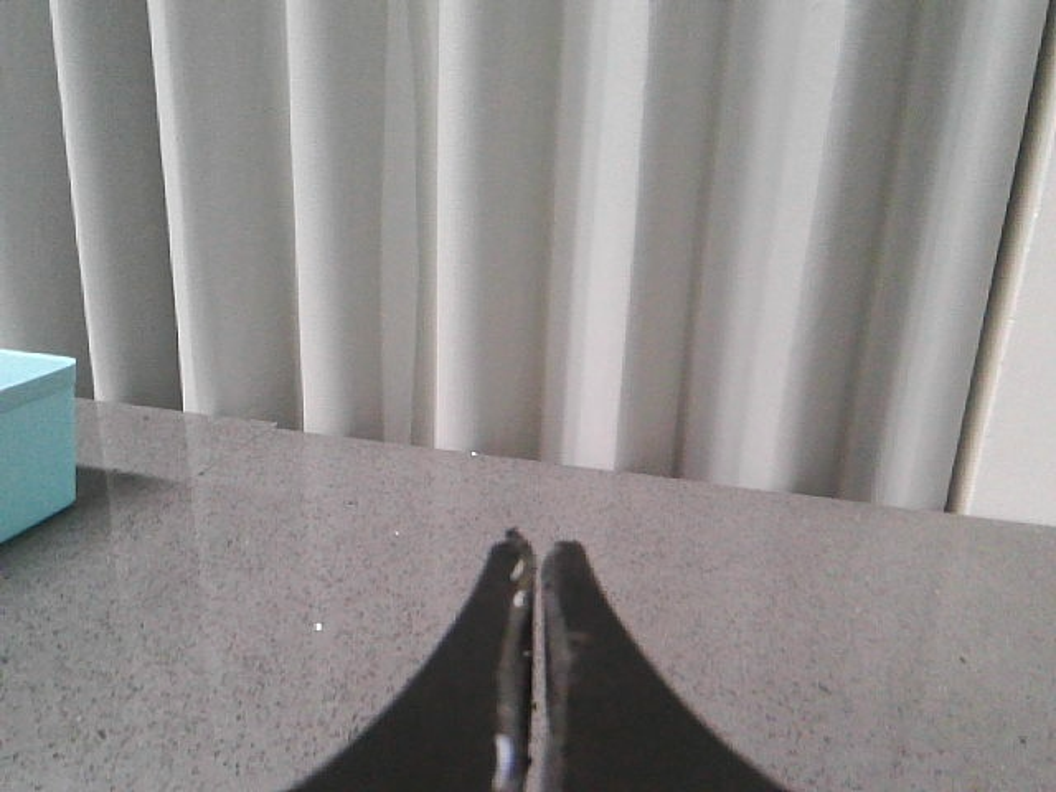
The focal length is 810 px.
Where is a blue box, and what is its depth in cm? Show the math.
Location: (38, 449)
Endpoints: (37, 355), (37, 522)
Size in pixels = 522 - 355 = 167 px
True size ≈ 11.2 cm
Distance from the camera = focal length · true size / size in pixels = 810 · 11.2 / 167 = 54.3 cm
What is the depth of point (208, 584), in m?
0.482
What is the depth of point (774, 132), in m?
0.592
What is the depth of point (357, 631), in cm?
44.4
